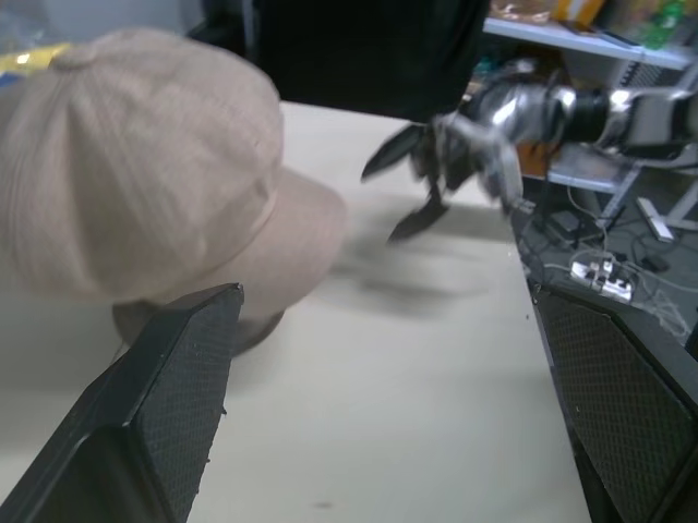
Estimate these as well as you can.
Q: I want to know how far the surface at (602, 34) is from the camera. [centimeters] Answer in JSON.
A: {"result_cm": 126.5}
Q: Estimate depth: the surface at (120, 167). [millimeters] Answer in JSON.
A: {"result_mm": 167}
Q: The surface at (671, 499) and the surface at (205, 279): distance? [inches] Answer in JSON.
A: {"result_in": 7.8}
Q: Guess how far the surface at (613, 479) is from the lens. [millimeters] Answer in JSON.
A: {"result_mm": 73}
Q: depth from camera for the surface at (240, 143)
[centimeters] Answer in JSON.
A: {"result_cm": 19.3}
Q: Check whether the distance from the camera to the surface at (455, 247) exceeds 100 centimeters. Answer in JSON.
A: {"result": false}
